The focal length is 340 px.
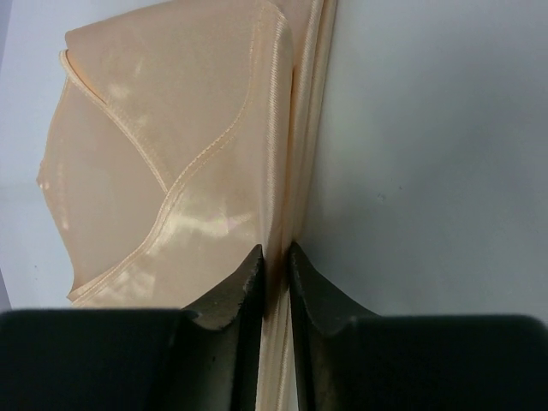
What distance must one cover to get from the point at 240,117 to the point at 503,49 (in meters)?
0.10

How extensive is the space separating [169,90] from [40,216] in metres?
0.30

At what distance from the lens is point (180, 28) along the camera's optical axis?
0.554 feet

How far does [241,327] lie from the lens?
2.52 inches

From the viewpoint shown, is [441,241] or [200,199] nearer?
[441,241]

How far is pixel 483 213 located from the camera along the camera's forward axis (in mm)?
100

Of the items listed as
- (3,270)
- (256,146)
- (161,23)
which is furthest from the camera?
(3,270)

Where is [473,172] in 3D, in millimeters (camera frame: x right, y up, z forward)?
(59, 10, 100)

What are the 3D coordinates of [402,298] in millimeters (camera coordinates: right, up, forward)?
(44, -33, 119)

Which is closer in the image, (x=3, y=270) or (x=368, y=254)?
(x=368, y=254)

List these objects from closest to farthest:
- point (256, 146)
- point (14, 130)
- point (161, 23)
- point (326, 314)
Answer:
point (326, 314) → point (256, 146) → point (161, 23) → point (14, 130)

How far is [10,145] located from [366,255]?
0.49 metres

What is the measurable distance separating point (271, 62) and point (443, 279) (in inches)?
4.01

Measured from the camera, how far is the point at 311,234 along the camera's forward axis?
14.1 centimetres

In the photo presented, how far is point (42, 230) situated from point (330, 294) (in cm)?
41.1

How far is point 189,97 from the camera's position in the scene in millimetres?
177

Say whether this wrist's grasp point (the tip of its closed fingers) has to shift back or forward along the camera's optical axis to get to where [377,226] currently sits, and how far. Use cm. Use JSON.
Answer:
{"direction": "back", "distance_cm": 2.8}

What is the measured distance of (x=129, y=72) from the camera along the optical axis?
198mm

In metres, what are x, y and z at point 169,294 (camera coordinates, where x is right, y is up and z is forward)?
(-0.073, -0.058, 0.223)

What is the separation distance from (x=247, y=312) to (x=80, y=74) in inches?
8.73

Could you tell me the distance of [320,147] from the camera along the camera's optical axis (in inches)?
5.24

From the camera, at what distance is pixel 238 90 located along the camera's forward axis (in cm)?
15.5

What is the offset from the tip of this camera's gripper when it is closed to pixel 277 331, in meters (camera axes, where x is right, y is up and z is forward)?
(0.001, -0.038, 0.003)

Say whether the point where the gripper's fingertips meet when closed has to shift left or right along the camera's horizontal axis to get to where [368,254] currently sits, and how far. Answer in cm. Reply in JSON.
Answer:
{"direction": "right", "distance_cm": 3.5}

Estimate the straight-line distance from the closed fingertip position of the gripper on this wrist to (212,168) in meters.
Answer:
0.06

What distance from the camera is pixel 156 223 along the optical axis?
220 mm

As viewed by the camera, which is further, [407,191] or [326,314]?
[407,191]
